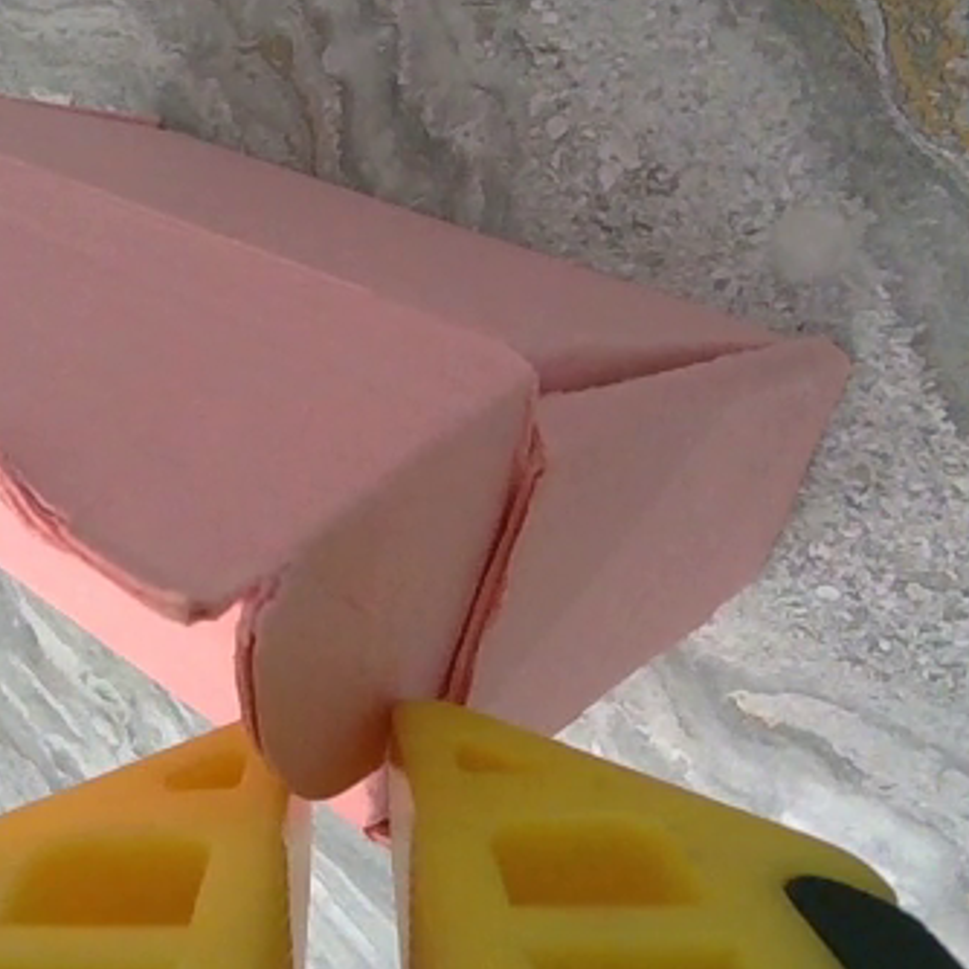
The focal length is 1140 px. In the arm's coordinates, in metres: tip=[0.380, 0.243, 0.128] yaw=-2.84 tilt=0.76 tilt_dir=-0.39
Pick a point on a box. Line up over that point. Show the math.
Box: at (44, 332)
Where the gripper would land: (537, 665)
Offset right in the image ≈ -0.023 m
Offset up in the image ≈ 0.036 m
Image right, in the arm's axes = (cos(yaw), sin(yaw)) = (cos(-2.84), sin(-2.84)) = (-0.955, -0.297)
Image up, in the arm's axes = (-sin(yaw), cos(yaw)) = (0.297, -0.955)
Move = offset right × image right + offset up × image up = -0.023 × (-0.955, -0.297) + 0.036 × (0.297, -0.955) = (0.033, -0.028) m
Goal = tip + move = (0.380, 0.243) + (0.033, -0.028) = (0.413, 0.215) m
Distance to move = √(0.033² + (-0.028)²) = 0.043 m
Lined up already (within 0.02 m)? 0.043 ≥ 0.02, so no
